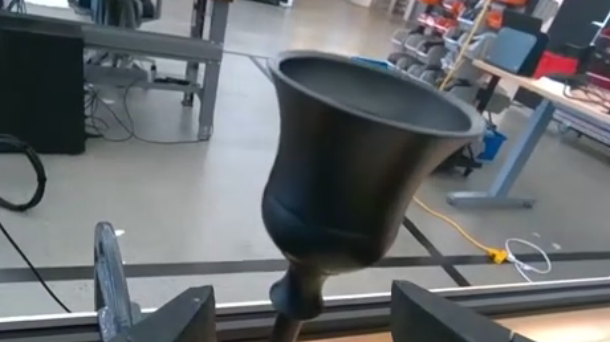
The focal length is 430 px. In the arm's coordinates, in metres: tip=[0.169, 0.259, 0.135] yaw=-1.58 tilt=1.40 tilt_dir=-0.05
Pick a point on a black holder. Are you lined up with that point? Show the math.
Black holder: at (350, 184)
Where the gripper would land, going straight down: (307, 303)
Gap right in the image ~ -0.008 m (measured in the arm's xy plane; from this camera angle, the point appears right of the landing spot)
Gap up in the image ~ -0.027 m (measured in the arm's xy plane; from this camera angle, the point appears above the landing spot)
Image right, in the arm's axes = (cos(yaw), sin(yaw)) = (cos(-1.58), sin(-1.58)) = (-0.009, -1.000)
Image up, in the arm's axes = (-sin(yaw), cos(yaw)) = (1.000, -0.009)
Move = gap right * image right + gap up * image up = -0.008 * (-0.009, -1.000) + (-0.027) * (1.000, -0.009) = (-0.027, 0.008) m
Target = tip + move = (0.169, 0.259) + (-0.027, 0.008) = (0.142, 0.267) m
Length of the move = sqrt((-0.027)**2 + 0.008**2) = 0.028 m
Lined up (within 0.02 m)? 0.028 >= 0.02, so no
